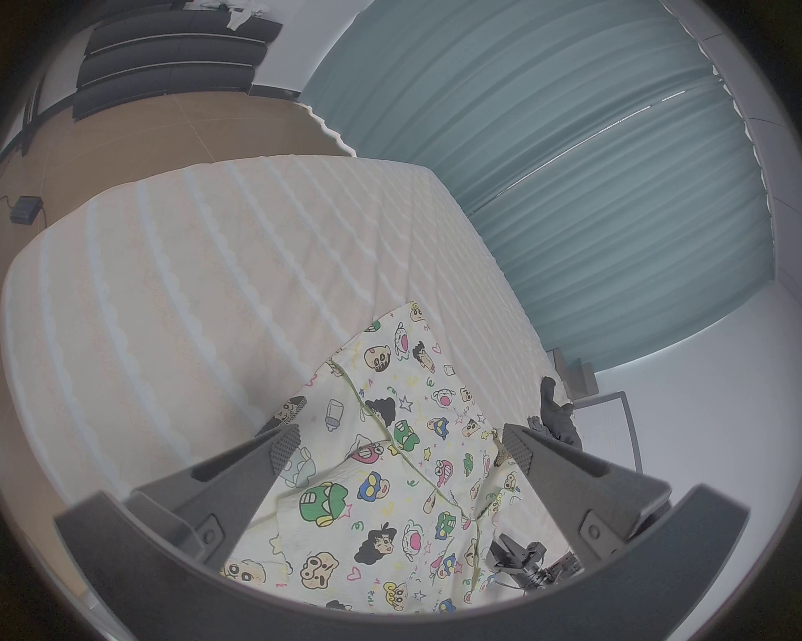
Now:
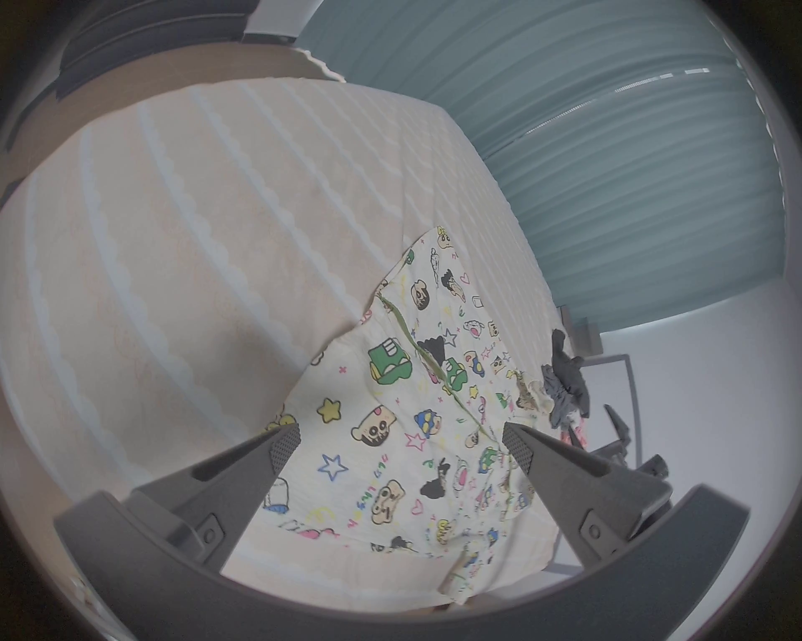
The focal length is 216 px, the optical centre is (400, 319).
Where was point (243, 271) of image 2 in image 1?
[228, 364]
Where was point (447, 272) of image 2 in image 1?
[419, 344]
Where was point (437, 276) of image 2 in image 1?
[401, 347]
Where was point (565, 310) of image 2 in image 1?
[558, 353]
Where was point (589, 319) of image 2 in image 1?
[583, 359]
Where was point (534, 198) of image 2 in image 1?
[520, 248]
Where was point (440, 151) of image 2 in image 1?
[421, 218]
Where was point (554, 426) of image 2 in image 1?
hidden
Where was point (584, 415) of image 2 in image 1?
hidden
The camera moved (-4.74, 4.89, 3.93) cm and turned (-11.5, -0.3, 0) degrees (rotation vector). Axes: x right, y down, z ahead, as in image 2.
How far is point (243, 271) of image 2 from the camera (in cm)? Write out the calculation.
Same point in image 1: (228, 364)
Lens distortion: too large to triangulate
Depth ≈ 15.4 cm
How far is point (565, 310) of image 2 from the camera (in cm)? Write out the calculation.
Same point in image 1: (558, 353)
Lens distortion: too large to triangulate
Depth ≈ 154.9 cm
